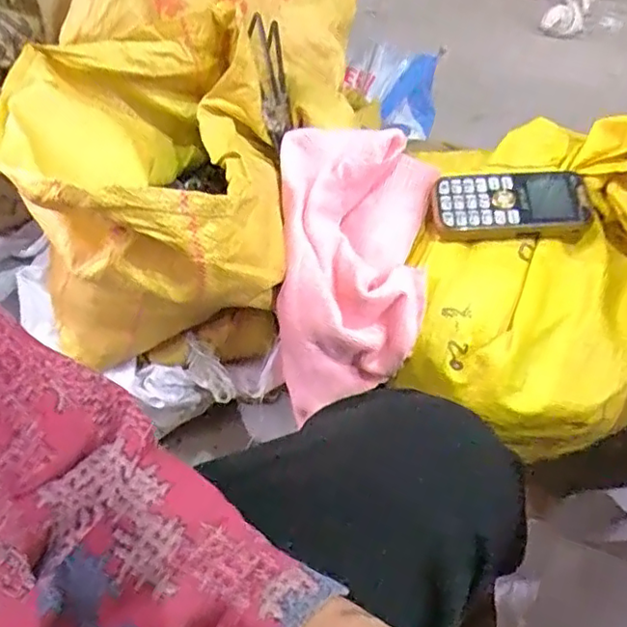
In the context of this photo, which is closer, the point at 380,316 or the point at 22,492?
the point at 22,492

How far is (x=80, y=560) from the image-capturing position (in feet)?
1.039

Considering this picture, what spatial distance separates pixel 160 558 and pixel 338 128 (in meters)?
0.367

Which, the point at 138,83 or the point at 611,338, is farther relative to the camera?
the point at 138,83

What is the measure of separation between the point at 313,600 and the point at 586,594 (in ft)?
1.304

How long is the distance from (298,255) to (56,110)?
0.686ft

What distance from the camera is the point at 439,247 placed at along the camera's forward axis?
20.51 inches

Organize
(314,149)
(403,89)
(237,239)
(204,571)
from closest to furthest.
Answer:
(204,571)
(237,239)
(314,149)
(403,89)

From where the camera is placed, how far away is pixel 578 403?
0.452 metres

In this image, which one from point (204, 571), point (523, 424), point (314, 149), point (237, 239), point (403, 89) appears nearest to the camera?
point (204, 571)

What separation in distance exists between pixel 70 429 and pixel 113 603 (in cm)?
9.1

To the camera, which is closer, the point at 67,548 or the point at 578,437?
the point at 67,548

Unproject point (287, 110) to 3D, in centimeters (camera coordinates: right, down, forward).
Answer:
(-2.3, -18.5, 56.3)

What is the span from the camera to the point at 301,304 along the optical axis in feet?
1.604

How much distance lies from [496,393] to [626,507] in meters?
0.147

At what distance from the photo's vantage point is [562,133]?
0.584 meters

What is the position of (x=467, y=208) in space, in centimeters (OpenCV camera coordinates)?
(12.7, -8.6, 51.0)

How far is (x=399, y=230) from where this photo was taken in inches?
20.52

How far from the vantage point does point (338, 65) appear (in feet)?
2.072

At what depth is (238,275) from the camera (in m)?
0.403

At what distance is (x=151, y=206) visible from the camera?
349 mm

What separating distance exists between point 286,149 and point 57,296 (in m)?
0.251

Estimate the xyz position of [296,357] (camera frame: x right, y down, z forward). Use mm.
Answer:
(-14, 37, 516)
